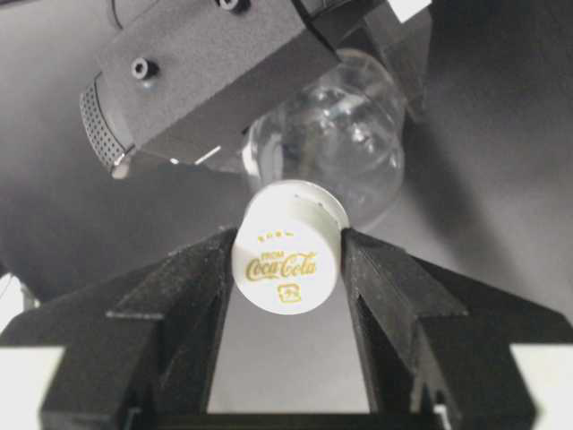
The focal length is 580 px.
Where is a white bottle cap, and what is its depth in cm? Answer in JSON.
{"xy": [285, 270], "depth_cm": 17.0}
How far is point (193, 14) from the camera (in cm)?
15.9
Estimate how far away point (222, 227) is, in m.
0.372
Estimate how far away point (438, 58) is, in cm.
30.5
